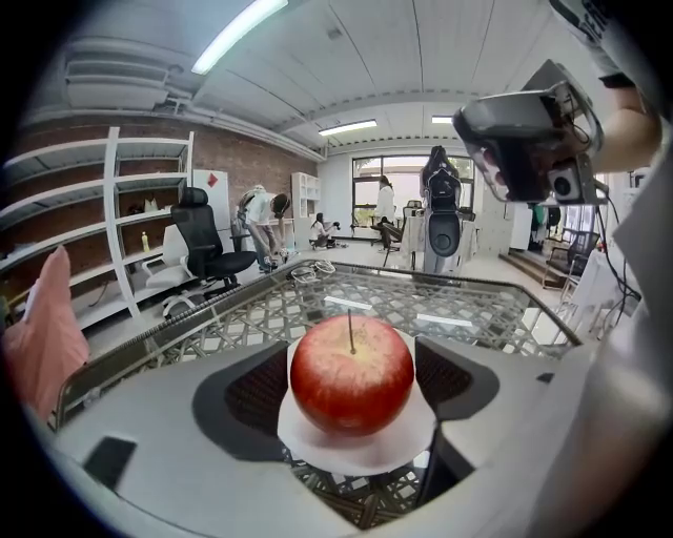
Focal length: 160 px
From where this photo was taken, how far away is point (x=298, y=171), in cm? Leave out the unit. 353.9
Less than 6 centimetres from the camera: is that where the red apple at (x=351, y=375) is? No.
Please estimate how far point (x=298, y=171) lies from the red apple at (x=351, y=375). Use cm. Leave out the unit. 443.1
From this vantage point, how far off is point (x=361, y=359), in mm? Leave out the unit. 96
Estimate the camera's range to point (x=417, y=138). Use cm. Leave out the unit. 301.3
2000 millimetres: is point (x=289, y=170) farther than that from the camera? Yes.
